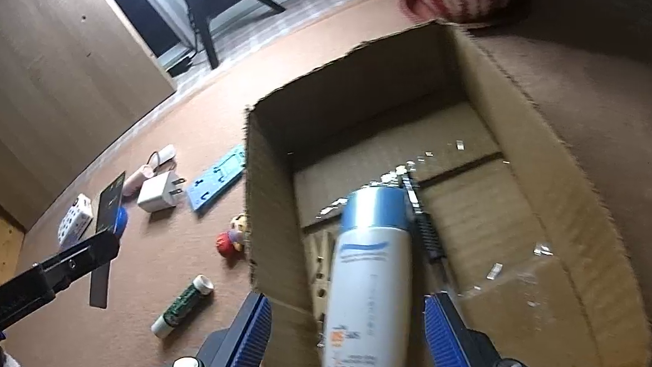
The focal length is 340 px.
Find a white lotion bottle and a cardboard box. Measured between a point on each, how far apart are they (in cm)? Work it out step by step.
White lotion bottle: pixel (368, 308), depth ≈ 17.3 cm
Cardboard box: pixel (538, 258), depth ≈ 17.8 cm
Offset in the image plane ≈ 10.4 cm
Depth offset = 17.8 − 17.3 = 0.5 cm
Total distance = √(offset in the image plane² + depth offset²) = √(10.4² + 0.5²) = 10.4 cm
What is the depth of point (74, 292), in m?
0.354
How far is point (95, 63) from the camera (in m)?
0.405
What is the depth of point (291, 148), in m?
0.287
